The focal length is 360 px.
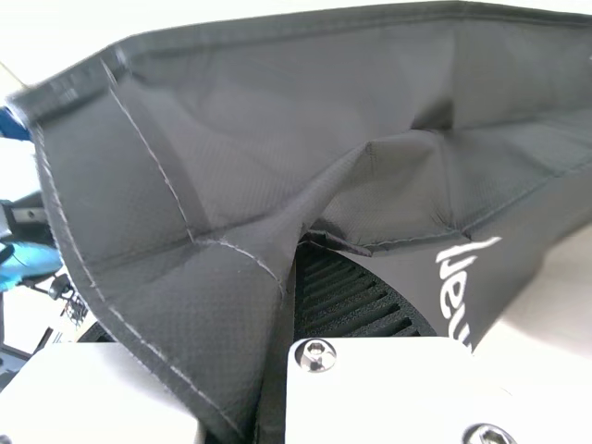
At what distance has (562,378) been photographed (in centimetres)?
32.2

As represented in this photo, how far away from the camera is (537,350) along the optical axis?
1.149ft

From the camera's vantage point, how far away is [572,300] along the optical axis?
1.130 feet

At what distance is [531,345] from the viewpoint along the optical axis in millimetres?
356
